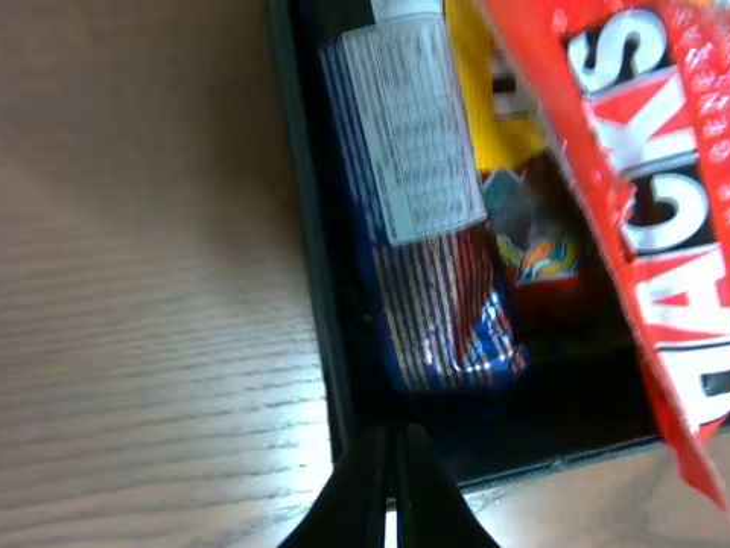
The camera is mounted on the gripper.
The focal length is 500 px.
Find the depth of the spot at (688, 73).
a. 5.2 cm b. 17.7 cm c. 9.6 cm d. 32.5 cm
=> c
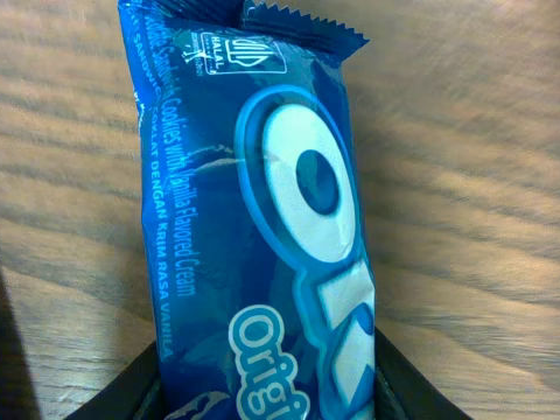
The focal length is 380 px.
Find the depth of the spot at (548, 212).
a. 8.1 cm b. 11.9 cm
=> b
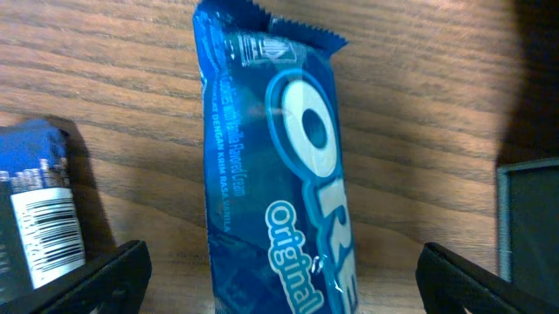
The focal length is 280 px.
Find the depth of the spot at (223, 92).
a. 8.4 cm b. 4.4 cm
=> a
